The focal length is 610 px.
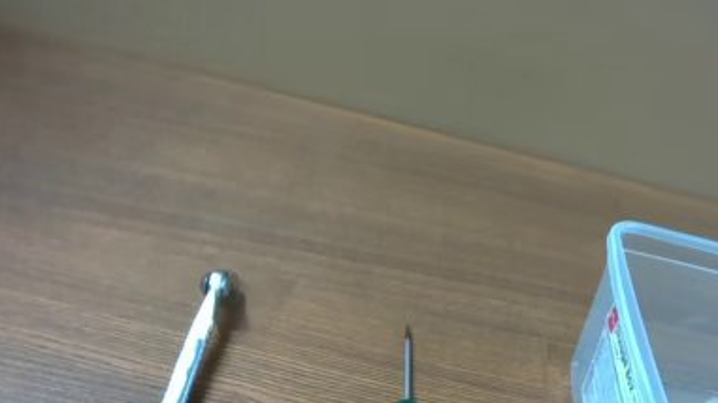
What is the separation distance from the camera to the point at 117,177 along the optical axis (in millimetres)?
452

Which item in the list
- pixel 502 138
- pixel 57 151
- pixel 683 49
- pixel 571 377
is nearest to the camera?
pixel 571 377

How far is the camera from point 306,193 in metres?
0.474

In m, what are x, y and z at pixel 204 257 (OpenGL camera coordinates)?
(-0.093, -0.034, -0.393)

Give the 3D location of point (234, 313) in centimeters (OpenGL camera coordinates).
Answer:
(-6.8, -6.3, -35.4)

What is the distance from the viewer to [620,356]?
9.76 inches

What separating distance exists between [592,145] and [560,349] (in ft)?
0.943

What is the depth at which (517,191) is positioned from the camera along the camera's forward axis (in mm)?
533

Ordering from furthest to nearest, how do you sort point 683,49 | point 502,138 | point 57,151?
point 502,138, point 683,49, point 57,151

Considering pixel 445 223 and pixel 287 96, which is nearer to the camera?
pixel 445 223

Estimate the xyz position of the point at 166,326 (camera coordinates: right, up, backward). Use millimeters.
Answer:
(-99, -66, -338)

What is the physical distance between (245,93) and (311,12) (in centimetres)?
10.0

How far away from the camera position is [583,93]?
56.3 centimetres

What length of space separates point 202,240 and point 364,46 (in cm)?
27.1

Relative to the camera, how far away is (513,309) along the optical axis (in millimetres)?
392

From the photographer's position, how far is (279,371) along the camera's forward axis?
32.2 centimetres

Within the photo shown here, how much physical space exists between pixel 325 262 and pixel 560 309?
16.1 centimetres

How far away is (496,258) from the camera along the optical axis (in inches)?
17.26

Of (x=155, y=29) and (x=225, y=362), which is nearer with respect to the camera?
(x=225, y=362)

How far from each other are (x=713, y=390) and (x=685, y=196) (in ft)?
0.971

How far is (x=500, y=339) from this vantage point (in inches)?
14.36

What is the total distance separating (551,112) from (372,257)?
27.0 cm

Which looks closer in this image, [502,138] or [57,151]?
[57,151]
